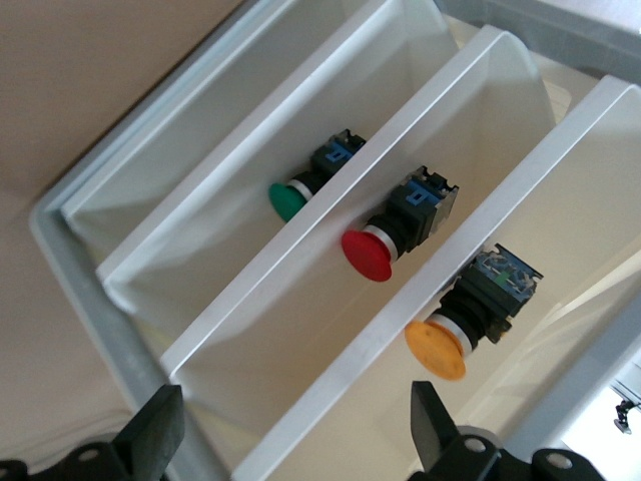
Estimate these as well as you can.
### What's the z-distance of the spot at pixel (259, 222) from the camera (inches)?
Its depth is about 11 in.

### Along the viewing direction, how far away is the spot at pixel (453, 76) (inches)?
8 in from the camera.

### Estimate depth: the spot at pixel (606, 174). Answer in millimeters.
Estimated at 233 mm.

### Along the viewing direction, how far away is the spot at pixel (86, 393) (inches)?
I'd say 17 in.

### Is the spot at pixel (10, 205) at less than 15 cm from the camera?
no

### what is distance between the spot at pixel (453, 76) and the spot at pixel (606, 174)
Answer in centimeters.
11 cm

